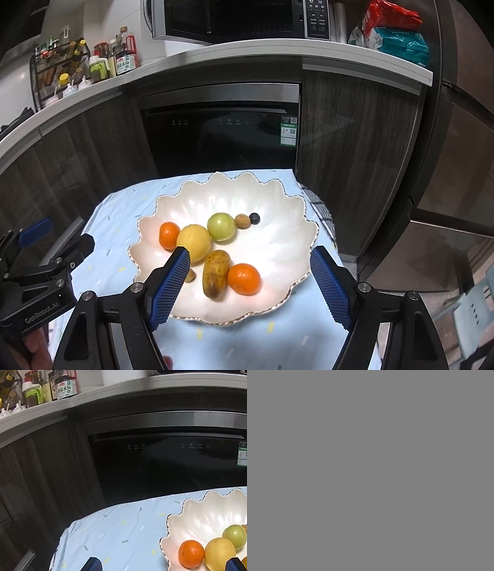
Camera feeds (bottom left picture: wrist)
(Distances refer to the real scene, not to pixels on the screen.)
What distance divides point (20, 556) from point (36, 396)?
0.641 meters

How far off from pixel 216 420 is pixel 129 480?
389 mm

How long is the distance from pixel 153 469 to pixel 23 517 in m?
0.465

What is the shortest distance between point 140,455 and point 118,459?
0.093 meters

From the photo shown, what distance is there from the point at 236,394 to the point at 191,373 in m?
0.141

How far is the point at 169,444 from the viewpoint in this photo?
0.556 metres

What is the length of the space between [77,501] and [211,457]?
1.738ft

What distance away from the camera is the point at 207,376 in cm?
39.3

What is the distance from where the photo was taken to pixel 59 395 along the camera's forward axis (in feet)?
2.229

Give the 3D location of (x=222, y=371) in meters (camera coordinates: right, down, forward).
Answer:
(0.352, -0.425, 0.546)

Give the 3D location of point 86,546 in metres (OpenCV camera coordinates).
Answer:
(-0.086, 0.160, 0.356)

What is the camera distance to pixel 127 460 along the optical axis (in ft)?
2.142

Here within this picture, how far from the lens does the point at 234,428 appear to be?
1.445 ft

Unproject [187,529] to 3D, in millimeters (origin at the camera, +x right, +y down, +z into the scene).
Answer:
(118, 108, 299)

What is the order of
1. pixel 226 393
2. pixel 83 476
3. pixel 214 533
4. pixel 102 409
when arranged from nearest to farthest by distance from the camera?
pixel 214 533 < pixel 226 393 < pixel 102 409 < pixel 83 476

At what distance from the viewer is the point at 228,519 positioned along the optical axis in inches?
12.17

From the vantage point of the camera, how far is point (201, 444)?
509 millimetres

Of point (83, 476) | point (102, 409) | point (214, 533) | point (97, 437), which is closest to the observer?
point (214, 533)

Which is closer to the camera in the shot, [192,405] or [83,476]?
[192,405]

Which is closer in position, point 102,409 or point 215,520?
point 215,520

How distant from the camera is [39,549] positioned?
0.504 meters

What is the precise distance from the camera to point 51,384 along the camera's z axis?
727 mm

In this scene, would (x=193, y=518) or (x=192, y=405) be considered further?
(x=192, y=405)
